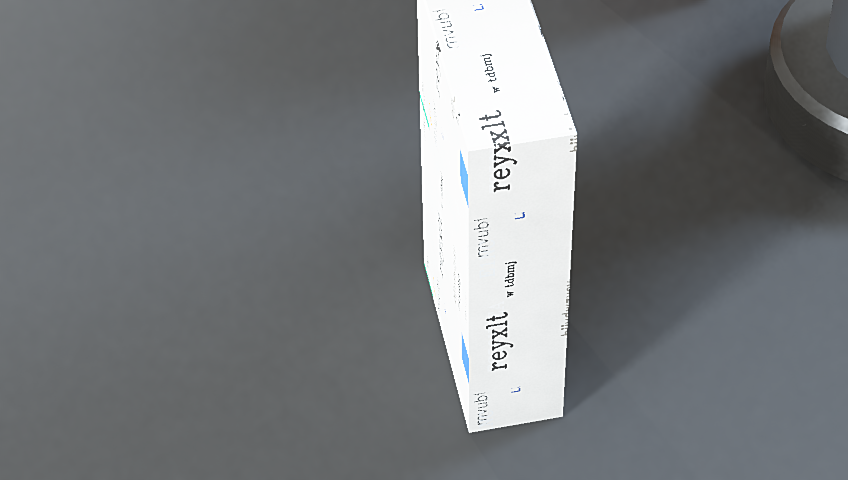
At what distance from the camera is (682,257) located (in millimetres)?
894

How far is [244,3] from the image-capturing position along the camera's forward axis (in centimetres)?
100.1

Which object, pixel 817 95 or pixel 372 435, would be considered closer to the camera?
pixel 372 435

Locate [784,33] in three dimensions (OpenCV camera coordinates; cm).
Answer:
(15.5, -8.9, 93.1)

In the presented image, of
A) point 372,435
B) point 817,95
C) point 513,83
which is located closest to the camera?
point 513,83

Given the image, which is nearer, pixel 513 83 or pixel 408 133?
pixel 513 83

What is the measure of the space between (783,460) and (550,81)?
0.621ft

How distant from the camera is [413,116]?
0.951m

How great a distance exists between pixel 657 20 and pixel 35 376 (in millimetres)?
330

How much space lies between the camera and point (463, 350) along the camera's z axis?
0.812 m

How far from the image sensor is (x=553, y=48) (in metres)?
0.977

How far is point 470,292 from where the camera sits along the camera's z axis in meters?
0.772

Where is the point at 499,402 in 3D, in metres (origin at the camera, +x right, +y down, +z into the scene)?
(0.029, 0.062, 0.825)

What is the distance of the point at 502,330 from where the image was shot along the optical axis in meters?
0.792

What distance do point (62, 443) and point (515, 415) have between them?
17.6 cm

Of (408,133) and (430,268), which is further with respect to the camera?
(408,133)

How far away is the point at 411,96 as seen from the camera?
3.146 ft

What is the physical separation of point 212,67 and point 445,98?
24.7 centimetres

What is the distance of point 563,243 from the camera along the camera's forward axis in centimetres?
76.2

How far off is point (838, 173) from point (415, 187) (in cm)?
18.0

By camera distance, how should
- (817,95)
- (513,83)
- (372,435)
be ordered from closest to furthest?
(513,83) → (372,435) → (817,95)

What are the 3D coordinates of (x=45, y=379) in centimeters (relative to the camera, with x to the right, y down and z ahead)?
(-15.0, 5.5, 85.8)
